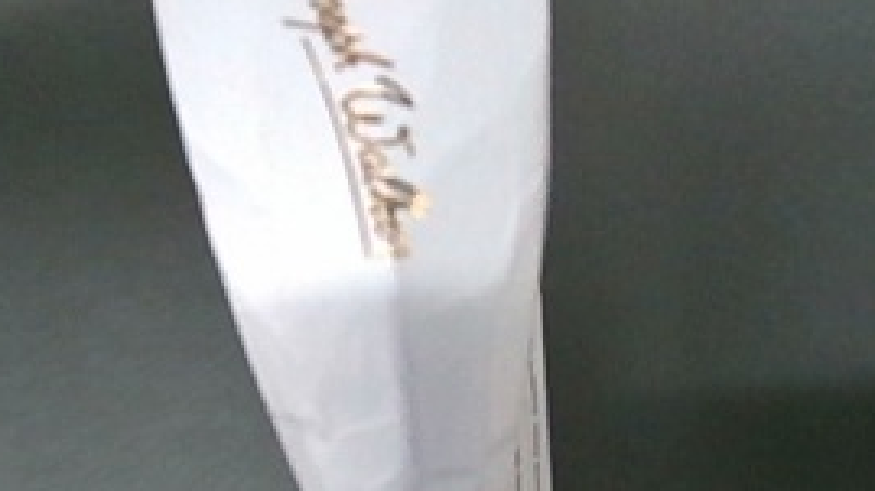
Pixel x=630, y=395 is 0.000 m above the table.
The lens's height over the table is 0.246 m.
